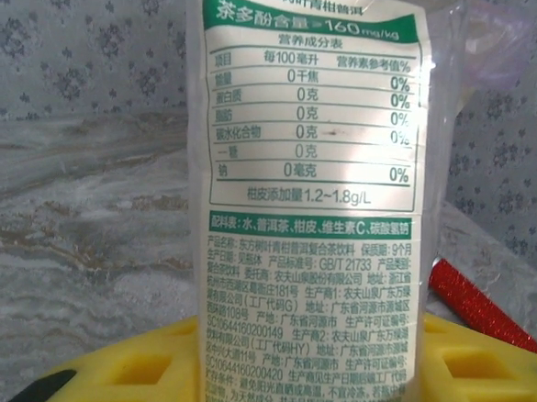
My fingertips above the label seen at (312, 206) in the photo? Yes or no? no
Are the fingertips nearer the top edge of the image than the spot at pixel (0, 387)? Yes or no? yes
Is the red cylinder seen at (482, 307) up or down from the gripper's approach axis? down
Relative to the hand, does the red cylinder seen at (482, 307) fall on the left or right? right
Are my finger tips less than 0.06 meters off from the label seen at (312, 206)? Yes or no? yes
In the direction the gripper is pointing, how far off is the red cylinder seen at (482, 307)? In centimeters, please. approximately 25.6 centimeters
